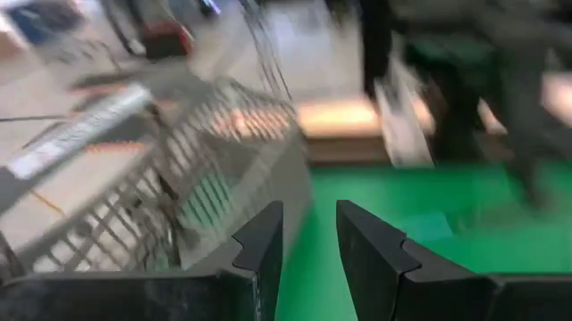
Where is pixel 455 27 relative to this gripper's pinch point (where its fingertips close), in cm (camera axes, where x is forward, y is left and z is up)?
(4.3, -7.9, 9.2)

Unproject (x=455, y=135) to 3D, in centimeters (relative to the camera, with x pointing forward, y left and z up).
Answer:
(34.2, -19.8, 3.3)

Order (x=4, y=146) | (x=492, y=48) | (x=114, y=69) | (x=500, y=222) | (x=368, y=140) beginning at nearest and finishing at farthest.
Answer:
(x=492, y=48), (x=500, y=222), (x=368, y=140), (x=4, y=146), (x=114, y=69)

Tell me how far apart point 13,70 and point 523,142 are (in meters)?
5.24

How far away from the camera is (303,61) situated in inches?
105.33

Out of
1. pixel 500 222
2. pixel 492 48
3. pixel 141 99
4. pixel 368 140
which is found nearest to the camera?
pixel 492 48

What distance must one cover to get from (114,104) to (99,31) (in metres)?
4.53

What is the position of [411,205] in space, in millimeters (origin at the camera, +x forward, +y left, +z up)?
(331, -141, -48)

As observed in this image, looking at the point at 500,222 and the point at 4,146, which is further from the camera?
the point at 4,146

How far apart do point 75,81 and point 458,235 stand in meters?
4.26

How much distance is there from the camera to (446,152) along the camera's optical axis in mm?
360

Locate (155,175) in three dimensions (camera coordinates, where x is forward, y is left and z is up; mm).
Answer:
(240, 111, -10)

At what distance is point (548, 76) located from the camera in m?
0.13

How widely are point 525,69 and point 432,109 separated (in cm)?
21.1

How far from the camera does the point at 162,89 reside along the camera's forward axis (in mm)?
235

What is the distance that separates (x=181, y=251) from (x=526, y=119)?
0.25m

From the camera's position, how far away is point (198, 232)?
0.24 metres

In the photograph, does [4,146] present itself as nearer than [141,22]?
Yes

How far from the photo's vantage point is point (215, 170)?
29.8 cm

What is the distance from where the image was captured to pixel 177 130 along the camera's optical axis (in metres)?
0.25

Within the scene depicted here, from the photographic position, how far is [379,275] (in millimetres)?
71

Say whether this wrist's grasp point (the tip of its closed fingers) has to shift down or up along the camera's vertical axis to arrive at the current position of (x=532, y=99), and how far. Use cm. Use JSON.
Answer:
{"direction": "up", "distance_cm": 4.9}

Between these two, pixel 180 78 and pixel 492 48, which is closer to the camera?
pixel 492 48

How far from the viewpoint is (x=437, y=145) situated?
0.36 metres

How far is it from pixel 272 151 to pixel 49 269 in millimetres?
168

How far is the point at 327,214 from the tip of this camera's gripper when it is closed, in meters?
0.24

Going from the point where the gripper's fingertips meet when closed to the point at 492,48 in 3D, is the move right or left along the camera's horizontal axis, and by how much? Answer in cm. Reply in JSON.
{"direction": "right", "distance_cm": 9.3}
